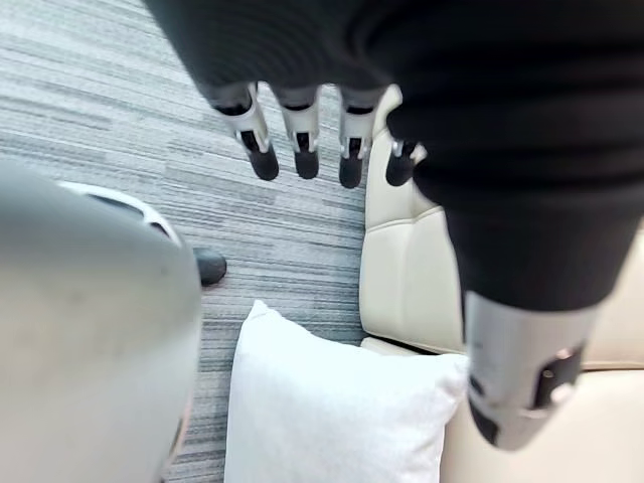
Operator: Which is nearer to the camera, would you say: the spot at pixel x=46, y=399 or the spot at pixel x=559, y=21?
Robot: the spot at pixel x=559, y=21
Operator: Which of the spot at pixel x=317, y=91 or the white cushion located at x=332, y=413 is the shorter distance from the camera?
Robot: the spot at pixel x=317, y=91
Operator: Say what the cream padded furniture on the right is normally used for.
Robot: It is normally used for sitting on.
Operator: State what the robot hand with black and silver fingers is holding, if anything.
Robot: Nothing that can be seen.
Operator: At what distance from the camera does the spot at pixel x=277, y=193 appear? (Unit: inches)
Robot: 23.6 in
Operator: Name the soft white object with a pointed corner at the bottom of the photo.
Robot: It is a white pillow.
